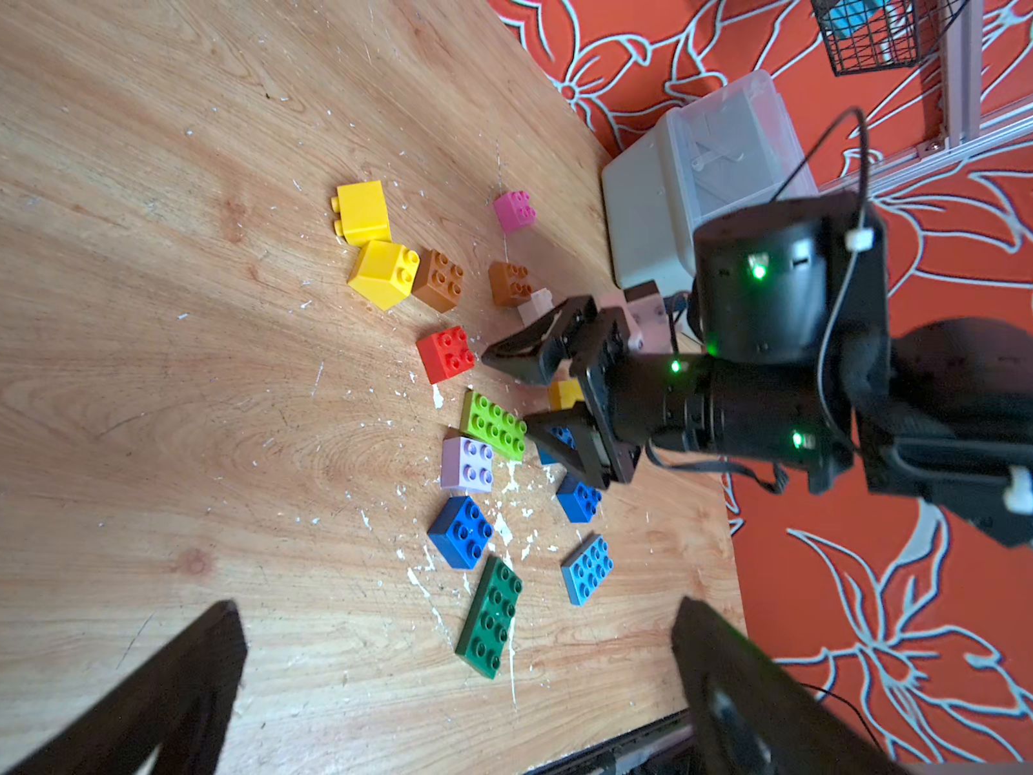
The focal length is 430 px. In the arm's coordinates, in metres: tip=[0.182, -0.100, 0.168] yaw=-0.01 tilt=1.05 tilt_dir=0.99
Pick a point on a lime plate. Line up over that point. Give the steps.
Lime plate: at (492, 424)
Spot straight below the gripper: (222, 580)
Offset right in the image ≈ 0.178 m
Offset up in the image ≈ 0.098 m
Image right, in the arm's axes = (cos(yaw), sin(yaw)) = (cos(-0.01), sin(-0.01)) = (1.000, -0.010)
Image up, in the arm's axes = (-sin(yaw), cos(yaw)) = (0.010, 1.000)
Move = offset right × image right + offset up × image up = 0.178 × (1.000, -0.010) + 0.098 × (0.010, 1.000) = (0.179, 0.096) m
Goal = tip + move = (0.182, -0.100) + (0.179, 0.096) = (0.361, -0.004) m
Distance to move = √(0.179² + 0.096²) = 0.203 m
Lined up to begin with (within 0.02 m)? 0.203 ≥ 0.02, so no
